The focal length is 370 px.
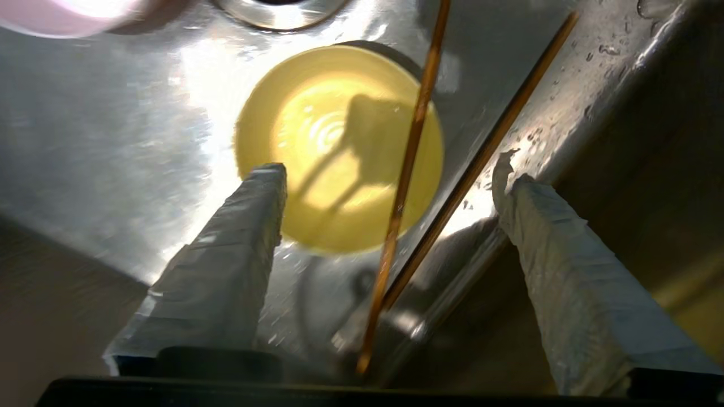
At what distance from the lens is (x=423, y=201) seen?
0.23 m

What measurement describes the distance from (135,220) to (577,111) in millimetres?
325

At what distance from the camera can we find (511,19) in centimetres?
23.3

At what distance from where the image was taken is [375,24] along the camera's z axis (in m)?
0.23

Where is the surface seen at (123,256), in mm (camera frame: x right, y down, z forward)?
(-183, 39, 275)

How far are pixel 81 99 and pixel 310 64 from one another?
0.538ft

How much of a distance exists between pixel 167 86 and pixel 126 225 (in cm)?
10.9

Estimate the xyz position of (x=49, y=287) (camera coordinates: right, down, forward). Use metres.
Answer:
(-0.218, 0.057, 0.250)

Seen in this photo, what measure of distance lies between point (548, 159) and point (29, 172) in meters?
0.37

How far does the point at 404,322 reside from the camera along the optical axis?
0.29m

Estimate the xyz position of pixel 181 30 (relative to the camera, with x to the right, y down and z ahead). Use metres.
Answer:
(-0.118, -0.113, 0.235)

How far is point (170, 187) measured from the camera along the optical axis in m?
0.27

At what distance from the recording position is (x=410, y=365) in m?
0.29

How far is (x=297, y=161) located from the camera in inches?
9.80

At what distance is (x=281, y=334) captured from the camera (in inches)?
11.64

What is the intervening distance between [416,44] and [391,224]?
0.12 metres

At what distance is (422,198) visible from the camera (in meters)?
0.23
